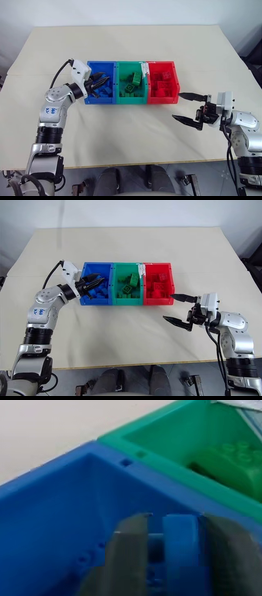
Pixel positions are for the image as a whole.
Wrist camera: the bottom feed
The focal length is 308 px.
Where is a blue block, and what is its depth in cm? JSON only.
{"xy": [182, 565], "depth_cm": 8.1}
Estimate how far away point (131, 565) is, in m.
0.066
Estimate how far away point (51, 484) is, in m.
0.168
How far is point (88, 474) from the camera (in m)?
0.181
